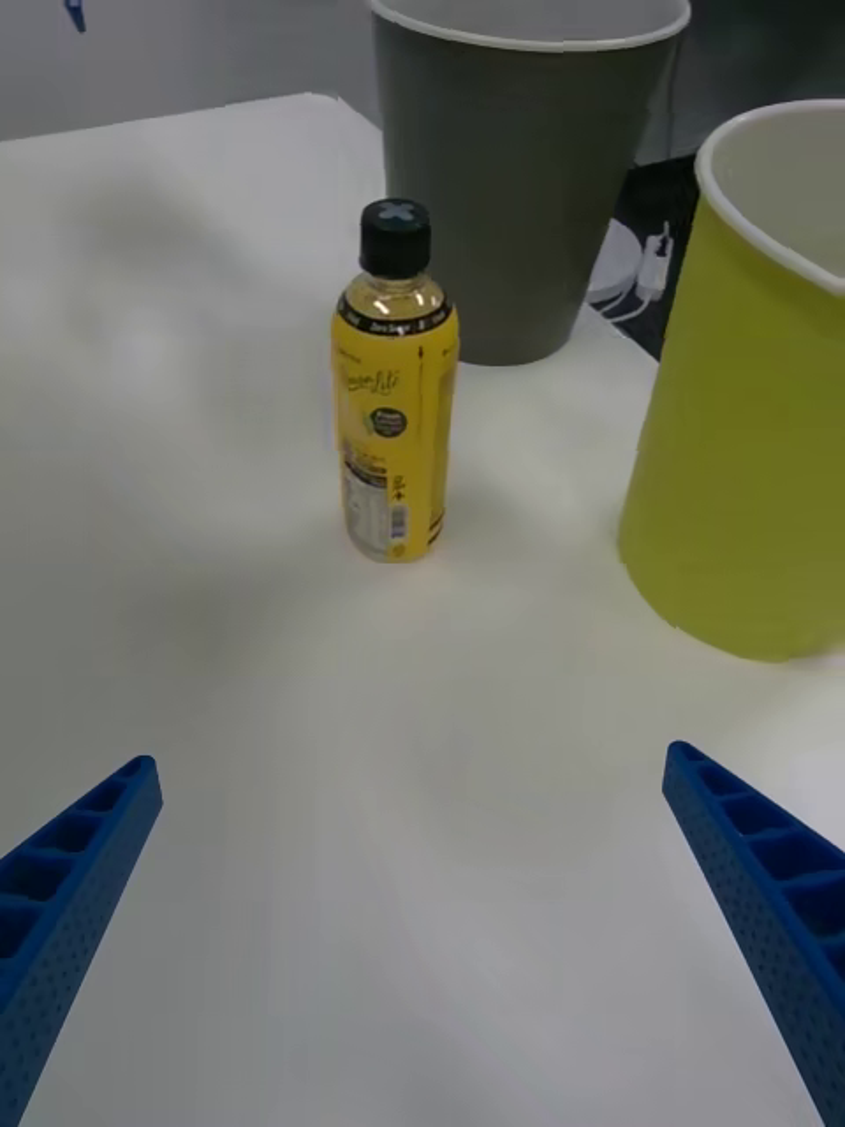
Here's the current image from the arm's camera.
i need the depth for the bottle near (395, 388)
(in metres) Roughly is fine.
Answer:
0.33m
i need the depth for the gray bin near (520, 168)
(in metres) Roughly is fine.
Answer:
0.43m
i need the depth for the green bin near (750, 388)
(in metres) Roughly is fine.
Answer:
0.29m
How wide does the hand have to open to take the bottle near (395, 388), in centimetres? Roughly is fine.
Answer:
6cm
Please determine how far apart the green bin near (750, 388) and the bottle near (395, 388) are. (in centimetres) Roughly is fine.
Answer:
16cm
